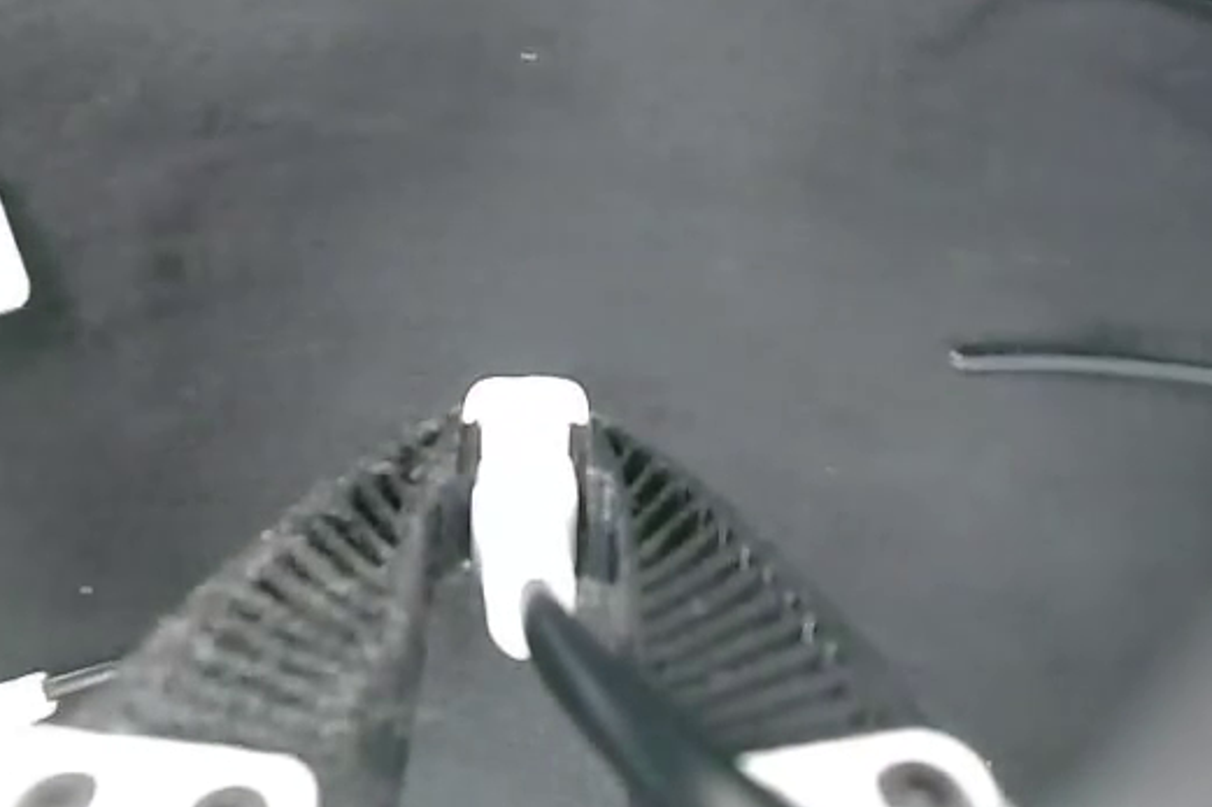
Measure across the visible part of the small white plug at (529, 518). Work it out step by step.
True size ≈ 1.2 cm
Edges: (471, 518), (580, 518)
Apparent size = 580 - 471 = 109 px
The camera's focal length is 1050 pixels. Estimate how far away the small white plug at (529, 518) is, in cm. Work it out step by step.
Depth = focal length * true size / apparent size = 1050 * 1.2 / 109 = 11.6 cm
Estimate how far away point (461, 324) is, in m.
0.216
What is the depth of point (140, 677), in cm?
8.5
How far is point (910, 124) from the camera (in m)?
0.206
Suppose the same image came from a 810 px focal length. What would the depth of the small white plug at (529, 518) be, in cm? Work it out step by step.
Depth = focal length * true size / apparent size = 810 * 1.2 / 109 = 8.9 cm
